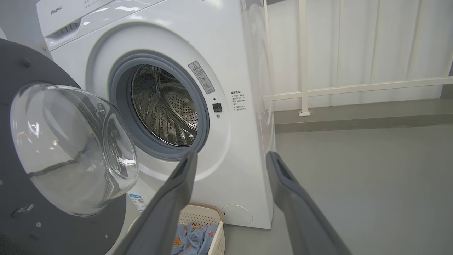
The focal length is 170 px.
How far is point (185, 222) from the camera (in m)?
0.626
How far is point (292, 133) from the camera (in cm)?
115.5
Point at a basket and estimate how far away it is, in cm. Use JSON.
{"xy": [200, 213], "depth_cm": 58.3}
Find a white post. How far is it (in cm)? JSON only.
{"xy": [304, 112], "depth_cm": 112.4}
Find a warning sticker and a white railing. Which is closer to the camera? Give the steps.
Warning sticker: pixel (194, 66), depth ~ 39.6 cm
White railing: pixel (294, 95), depth ~ 109.3 cm
Comparison: 39.6 < 109.3
Closer to the camera: warning sticker
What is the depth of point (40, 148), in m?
0.238
